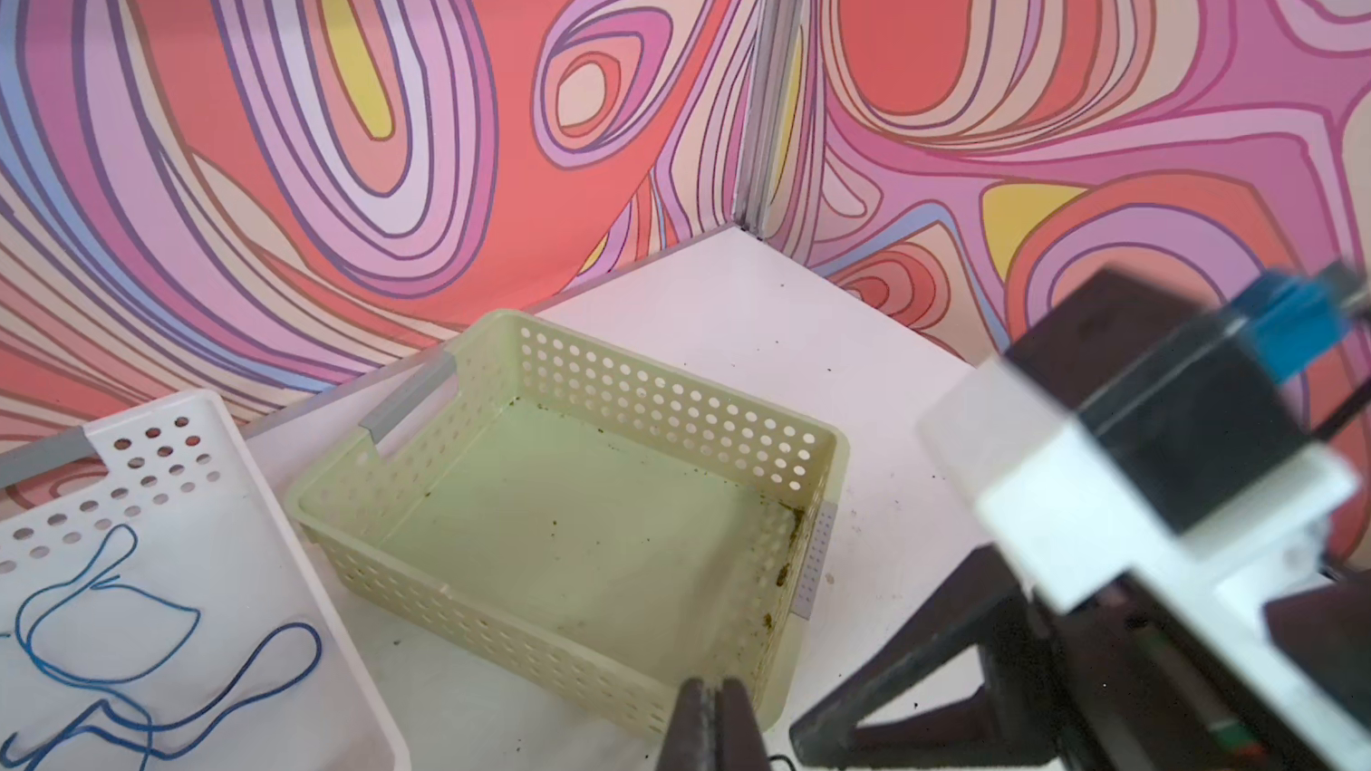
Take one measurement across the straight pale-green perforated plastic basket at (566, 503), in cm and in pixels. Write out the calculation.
True size ≈ 29.7 cm
Edges: (347, 436), (810, 607)
Size in the image = √((810 - 347)² + (607 - 436)²) = 494 px
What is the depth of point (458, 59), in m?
0.500
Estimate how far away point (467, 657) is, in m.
0.372
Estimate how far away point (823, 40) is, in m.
0.696
